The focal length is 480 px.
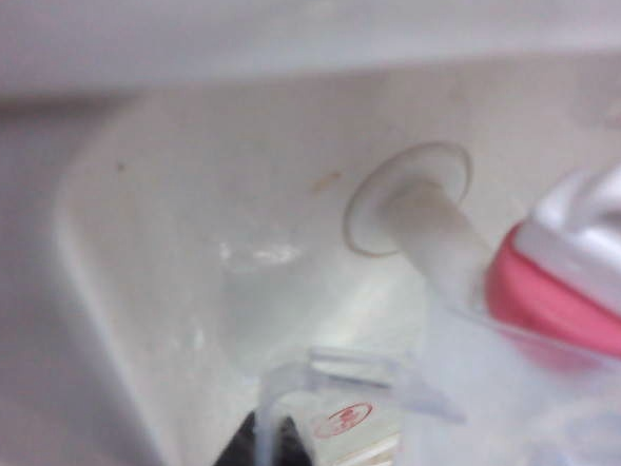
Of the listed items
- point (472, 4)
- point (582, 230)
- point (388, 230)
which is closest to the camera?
point (582, 230)

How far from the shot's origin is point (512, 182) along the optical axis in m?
0.123

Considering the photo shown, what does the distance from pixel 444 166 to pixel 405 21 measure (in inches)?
1.39

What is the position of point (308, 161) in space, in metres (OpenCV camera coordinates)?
(0.000, -0.014, 0.093)

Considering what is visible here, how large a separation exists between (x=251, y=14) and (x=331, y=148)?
0.094ft

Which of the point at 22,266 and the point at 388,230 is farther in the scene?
the point at 388,230

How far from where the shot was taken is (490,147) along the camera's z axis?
0.368 ft

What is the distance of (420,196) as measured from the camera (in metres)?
0.109

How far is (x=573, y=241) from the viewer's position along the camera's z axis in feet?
0.205

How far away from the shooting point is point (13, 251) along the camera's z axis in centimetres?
7.6

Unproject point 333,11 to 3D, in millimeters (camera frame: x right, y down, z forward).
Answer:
(4, -37, 80)

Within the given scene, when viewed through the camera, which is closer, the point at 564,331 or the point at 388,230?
the point at 564,331

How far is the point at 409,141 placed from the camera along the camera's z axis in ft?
0.330

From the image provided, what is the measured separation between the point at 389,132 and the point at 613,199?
48mm

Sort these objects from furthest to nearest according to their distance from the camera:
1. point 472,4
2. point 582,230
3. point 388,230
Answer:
point 388,230
point 472,4
point 582,230

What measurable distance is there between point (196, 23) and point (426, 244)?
0.061 metres

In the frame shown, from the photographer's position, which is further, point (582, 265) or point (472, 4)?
point (472, 4)

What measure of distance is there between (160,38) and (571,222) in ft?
0.208

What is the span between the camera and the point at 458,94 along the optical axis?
99mm

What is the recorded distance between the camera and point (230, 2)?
2.89 inches

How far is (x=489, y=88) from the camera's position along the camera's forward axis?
0.333 ft

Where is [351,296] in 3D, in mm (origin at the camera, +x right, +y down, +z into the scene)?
(11, 17, 126)
